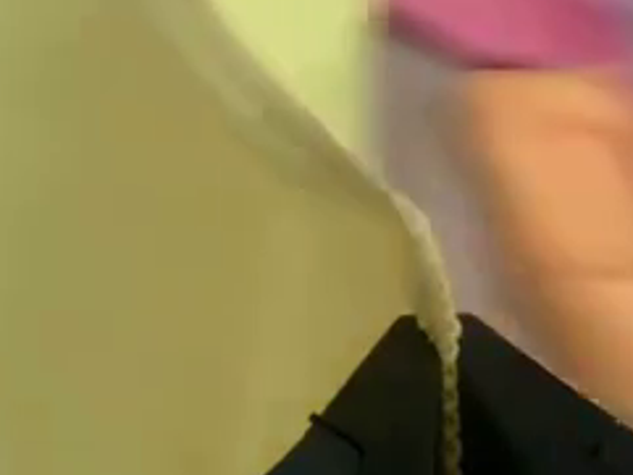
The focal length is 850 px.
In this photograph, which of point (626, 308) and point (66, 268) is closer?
point (66, 268)

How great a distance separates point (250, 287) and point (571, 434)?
185mm

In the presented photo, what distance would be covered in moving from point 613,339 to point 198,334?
0.173 meters

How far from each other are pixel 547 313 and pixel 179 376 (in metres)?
0.169

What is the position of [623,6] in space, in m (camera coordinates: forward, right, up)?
(0.543, 0.201, 0.151)

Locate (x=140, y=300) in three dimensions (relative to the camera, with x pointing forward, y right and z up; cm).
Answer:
(22.9, -4.6, -1.6)

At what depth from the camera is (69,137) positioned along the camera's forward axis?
0.774 ft

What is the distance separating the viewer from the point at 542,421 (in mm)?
75

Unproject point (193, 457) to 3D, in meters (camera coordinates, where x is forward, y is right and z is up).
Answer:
(0.218, -0.031, -0.055)

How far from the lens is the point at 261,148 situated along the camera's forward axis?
0.909 feet

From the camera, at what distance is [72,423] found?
20.5cm

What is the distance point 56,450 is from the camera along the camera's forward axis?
0.200 meters

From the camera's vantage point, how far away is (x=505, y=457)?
0.240 feet

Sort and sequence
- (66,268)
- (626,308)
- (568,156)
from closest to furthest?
(66,268) < (626,308) < (568,156)

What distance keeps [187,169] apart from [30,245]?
0.187 ft

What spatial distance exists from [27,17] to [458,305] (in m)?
0.178

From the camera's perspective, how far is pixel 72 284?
0.719 feet

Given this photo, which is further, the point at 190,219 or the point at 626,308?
the point at 626,308

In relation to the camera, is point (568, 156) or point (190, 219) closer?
point (190, 219)

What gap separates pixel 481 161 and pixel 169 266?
16.7cm

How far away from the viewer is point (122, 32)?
26.4cm

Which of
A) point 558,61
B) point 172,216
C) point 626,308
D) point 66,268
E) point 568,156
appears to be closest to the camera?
point 66,268

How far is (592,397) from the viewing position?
0.345 metres
